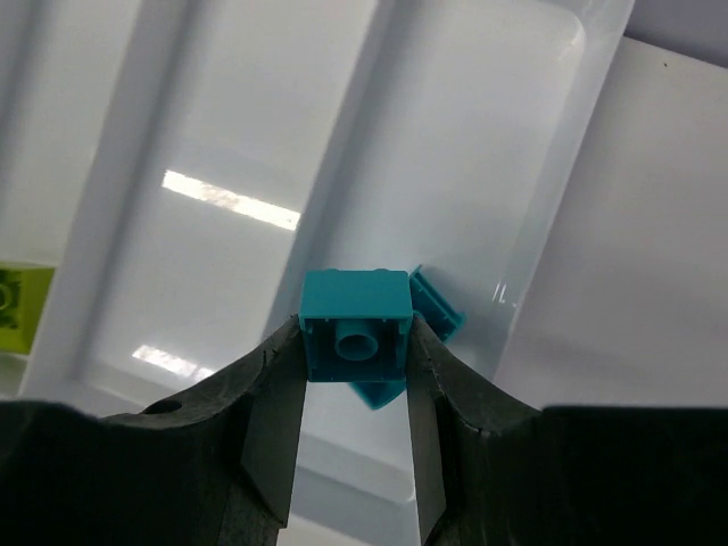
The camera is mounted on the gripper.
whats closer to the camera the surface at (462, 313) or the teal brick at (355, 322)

teal brick at (355, 322)

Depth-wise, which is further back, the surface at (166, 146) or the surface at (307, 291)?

surface at (166, 146)

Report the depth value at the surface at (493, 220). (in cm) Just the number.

22.2

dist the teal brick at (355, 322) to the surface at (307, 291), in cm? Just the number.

1.7

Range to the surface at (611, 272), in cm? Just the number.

22.2

